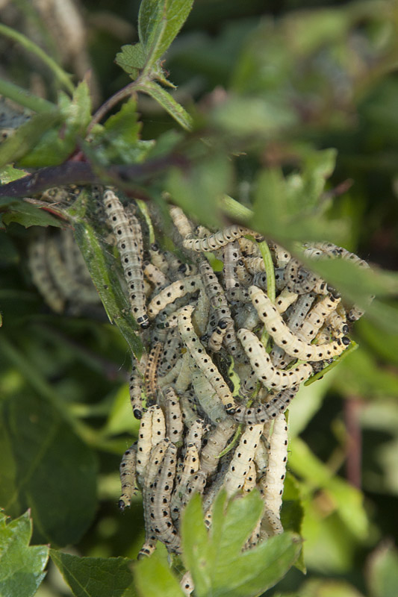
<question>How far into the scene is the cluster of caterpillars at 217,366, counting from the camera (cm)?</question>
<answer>10.4 centimetres</answer>
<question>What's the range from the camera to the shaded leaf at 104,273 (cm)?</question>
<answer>10.0 centimetres</answer>
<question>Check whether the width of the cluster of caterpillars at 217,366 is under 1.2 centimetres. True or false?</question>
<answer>False</answer>
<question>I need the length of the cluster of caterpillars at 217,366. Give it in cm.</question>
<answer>4.4 centimetres</answer>
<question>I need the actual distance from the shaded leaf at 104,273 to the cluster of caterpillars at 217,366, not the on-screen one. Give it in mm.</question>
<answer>20 millimetres</answer>
